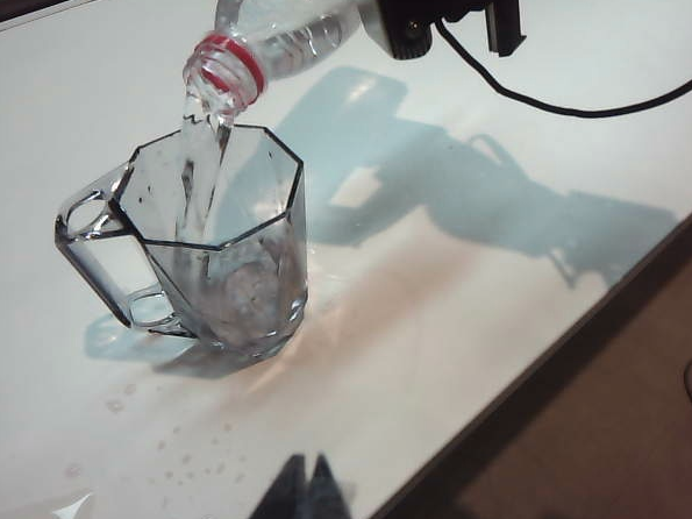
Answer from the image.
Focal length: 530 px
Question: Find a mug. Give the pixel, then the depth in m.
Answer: (212,251), 0.217 meters

